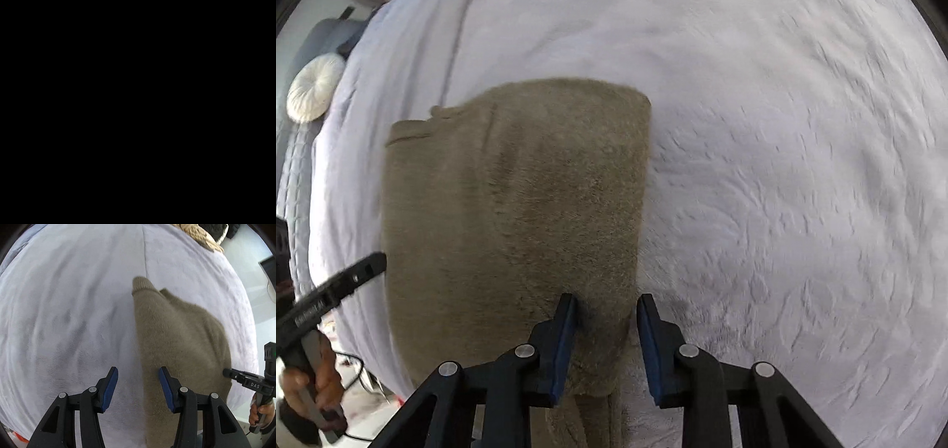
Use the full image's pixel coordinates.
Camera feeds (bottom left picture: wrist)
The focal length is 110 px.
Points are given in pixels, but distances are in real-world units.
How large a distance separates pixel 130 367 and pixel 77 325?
11.4cm

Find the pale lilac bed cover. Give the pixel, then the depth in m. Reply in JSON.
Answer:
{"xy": [68, 310], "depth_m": 0.152}

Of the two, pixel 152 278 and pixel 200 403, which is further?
pixel 152 278

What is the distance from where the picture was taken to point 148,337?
123mm

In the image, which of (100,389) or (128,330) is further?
(128,330)

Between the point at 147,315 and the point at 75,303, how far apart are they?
0.433 ft

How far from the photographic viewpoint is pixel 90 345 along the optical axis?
0.159m

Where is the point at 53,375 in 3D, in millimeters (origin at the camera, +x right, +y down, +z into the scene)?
(-146, 59, 129)

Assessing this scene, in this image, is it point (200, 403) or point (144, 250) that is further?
point (144, 250)

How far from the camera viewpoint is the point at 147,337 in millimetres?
123

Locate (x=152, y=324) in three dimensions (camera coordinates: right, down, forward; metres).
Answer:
(0.015, -0.019, 0.125)

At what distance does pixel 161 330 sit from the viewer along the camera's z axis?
124 mm

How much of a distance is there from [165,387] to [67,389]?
0.155 metres

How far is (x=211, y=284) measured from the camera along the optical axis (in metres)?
0.265

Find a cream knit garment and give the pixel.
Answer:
(200,236)

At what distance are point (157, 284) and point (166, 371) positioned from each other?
0.594 feet

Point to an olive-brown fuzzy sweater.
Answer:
[181,336]

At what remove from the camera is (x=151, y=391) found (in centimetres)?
10.9

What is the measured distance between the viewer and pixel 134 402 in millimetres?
158

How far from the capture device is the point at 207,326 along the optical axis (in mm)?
179
